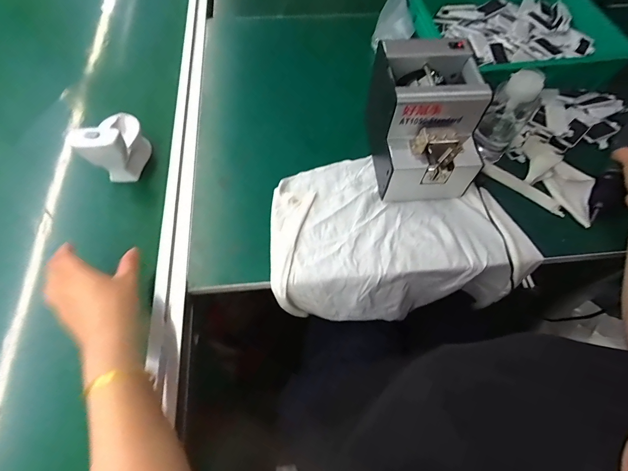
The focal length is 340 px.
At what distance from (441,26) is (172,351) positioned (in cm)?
73.7

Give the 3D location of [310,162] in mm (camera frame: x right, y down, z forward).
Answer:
(-13, -237, 1112)

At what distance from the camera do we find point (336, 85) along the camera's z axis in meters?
0.852

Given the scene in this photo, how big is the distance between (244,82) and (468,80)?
629 millimetres

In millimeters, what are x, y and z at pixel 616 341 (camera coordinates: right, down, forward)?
(697, 245, 786)

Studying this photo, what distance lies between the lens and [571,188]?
51.9cm

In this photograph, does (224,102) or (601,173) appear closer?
(601,173)

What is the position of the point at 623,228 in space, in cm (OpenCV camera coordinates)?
(46.6, -1.1, 51.3)

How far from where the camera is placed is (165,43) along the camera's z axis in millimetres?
707

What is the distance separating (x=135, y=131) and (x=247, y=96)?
0.498 metres

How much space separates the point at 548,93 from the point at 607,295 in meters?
0.547

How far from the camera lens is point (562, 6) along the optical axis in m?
0.689

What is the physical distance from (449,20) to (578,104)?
0.285 meters

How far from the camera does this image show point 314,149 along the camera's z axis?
3.512 feet

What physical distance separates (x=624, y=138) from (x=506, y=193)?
0.222 metres

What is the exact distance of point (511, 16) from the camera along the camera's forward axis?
69.4 cm

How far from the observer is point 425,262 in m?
0.477

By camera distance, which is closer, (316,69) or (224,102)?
(316,69)

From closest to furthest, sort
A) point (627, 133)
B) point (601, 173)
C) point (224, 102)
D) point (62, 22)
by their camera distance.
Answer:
point (601, 173)
point (627, 133)
point (62, 22)
point (224, 102)

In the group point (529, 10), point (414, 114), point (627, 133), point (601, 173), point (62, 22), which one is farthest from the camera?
point (62, 22)

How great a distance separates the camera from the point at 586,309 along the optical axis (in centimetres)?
86.4

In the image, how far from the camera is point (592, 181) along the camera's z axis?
1.661 feet

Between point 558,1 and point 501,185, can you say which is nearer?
point 501,185
